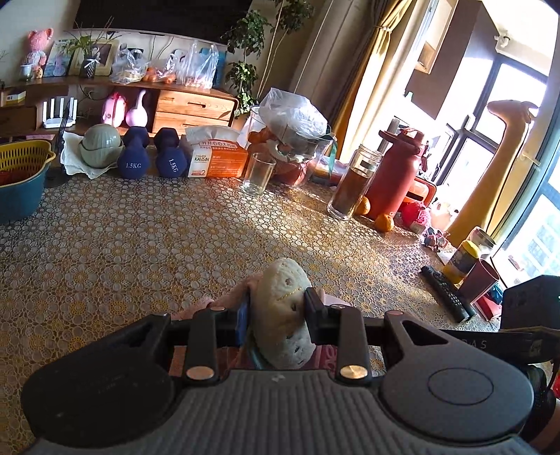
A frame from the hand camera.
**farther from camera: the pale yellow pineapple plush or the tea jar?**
tea jar

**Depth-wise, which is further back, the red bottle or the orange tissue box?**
red bottle

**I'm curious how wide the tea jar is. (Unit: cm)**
6.3

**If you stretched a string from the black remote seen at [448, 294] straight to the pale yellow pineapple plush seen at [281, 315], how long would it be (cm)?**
50.8

